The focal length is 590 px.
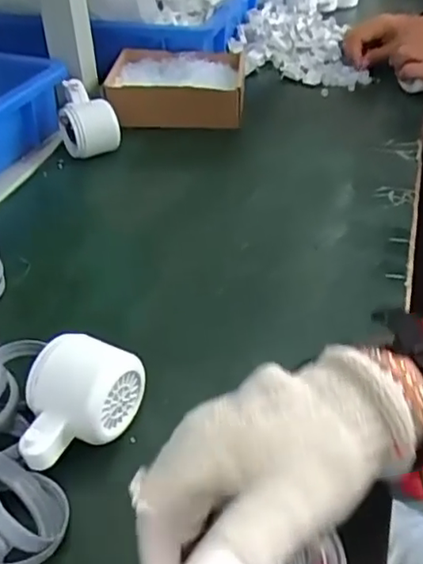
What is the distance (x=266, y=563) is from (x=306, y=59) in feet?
2.816

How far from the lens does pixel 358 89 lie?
85.8 centimetres

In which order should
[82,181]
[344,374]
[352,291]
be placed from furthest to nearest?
1. [82,181]
2. [352,291]
3. [344,374]

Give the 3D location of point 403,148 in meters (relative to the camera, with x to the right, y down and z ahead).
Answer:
(0.226, -0.157, 0.687)

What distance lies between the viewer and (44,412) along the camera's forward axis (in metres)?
0.355

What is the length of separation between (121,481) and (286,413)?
0.155 m

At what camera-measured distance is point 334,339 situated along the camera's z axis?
0.570 meters

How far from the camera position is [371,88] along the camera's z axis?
2.848 feet

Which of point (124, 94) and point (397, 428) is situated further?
point (124, 94)

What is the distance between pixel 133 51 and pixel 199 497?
28.18 inches

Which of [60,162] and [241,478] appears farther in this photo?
[60,162]

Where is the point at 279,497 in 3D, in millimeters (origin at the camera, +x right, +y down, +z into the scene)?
(27, 84, 232)

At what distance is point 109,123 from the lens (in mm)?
682

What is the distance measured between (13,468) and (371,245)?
1.151 feet

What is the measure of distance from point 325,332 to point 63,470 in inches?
11.50

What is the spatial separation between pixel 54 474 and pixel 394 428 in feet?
0.667

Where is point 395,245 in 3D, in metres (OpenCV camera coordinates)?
(0.168, -0.034, 0.536)

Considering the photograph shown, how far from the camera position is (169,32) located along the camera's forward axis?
0.814 meters

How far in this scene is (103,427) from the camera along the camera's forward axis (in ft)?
1.188

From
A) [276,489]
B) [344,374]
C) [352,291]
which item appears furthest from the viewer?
[352,291]

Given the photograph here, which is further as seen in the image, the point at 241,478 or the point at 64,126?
the point at 64,126

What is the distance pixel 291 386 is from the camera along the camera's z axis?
0.265m

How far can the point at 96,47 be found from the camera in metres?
0.811
